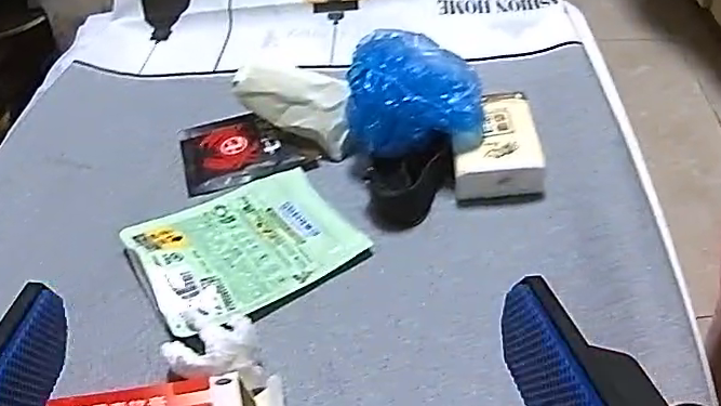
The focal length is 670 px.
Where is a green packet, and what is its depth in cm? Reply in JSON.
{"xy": [245, 247], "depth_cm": 37.7}
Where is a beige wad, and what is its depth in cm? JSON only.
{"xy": [294, 90], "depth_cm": 43.5}
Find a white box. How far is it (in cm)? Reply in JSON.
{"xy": [502, 160], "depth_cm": 37.0}
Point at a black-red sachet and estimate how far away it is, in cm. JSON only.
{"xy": [229, 155], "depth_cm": 44.9}
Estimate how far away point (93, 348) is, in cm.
33.6
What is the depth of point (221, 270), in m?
0.361
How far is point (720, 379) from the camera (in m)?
0.324
